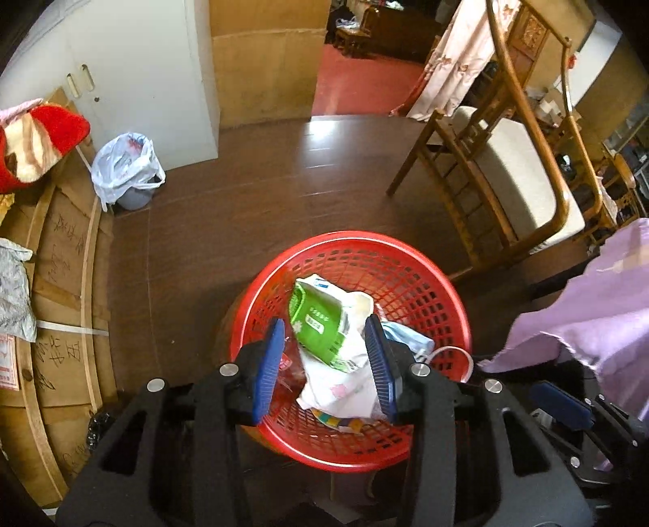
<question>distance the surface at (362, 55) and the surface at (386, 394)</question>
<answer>305.8 cm</answer>
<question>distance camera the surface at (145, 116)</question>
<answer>58.2 cm</answer>
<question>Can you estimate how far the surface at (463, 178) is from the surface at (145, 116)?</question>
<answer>103.7 cm</answer>
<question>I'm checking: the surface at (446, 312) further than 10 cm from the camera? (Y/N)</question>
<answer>Y</answer>
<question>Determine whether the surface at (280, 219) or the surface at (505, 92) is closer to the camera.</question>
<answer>the surface at (505, 92)</answer>
